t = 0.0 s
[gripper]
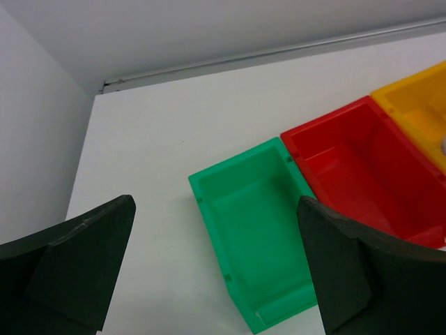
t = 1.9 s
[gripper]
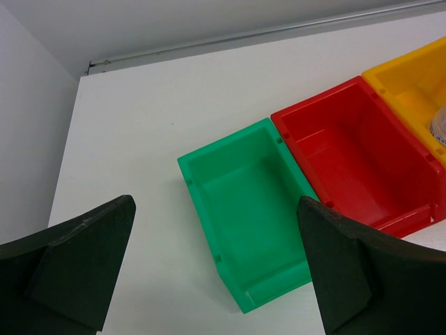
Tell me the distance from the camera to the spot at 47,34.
The camera is 520 mm from the spot at 47,34.
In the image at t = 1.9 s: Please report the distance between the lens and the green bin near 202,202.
It's roughly 291 mm from the lens.
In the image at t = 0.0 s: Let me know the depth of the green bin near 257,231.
355 mm, roughly.
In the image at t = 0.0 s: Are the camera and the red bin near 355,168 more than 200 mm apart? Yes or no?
Yes
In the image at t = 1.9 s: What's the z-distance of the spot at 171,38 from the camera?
Around 546 mm.
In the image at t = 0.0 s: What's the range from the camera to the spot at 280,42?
Looks like 536 mm.
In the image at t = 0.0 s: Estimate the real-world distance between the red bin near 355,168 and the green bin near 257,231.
Around 155 mm, point to point.
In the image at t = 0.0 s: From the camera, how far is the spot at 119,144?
479 mm.
